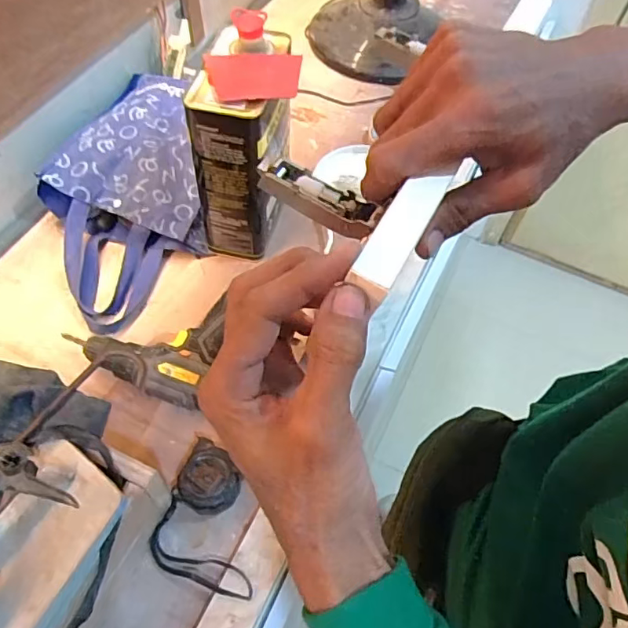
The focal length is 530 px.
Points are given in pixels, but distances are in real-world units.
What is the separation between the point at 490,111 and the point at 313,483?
19.8cm

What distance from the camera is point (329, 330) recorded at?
0.23 metres

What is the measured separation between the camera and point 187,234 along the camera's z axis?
746 mm

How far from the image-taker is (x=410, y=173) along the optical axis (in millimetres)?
268

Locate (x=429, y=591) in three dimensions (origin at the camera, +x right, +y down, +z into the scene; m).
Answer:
(0.092, 0.222, 0.423)

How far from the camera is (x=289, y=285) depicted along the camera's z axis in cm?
24.2

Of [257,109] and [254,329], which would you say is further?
[257,109]

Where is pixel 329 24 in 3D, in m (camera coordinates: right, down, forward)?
(0.030, -0.566, 1.036)

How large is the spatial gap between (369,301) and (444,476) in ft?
0.91

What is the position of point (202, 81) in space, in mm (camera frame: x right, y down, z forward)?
(-125, -263, 597)

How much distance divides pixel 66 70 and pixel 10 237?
0.842 ft

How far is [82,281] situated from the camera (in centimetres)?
70.8

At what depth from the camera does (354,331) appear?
234 mm

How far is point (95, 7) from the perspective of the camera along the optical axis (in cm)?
72.5

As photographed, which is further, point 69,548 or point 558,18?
point 558,18

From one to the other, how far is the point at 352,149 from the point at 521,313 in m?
1.17

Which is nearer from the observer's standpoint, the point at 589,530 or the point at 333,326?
the point at 333,326

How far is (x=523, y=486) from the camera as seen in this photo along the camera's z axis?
1.122 feet

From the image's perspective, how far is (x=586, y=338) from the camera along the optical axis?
180.2 centimetres

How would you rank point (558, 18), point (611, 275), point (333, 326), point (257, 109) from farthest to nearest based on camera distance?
point (611, 275) → point (558, 18) → point (257, 109) → point (333, 326)

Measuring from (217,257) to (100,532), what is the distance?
0.43 m

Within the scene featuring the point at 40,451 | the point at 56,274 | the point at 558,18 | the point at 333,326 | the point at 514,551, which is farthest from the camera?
the point at 558,18

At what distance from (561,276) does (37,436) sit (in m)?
1.67
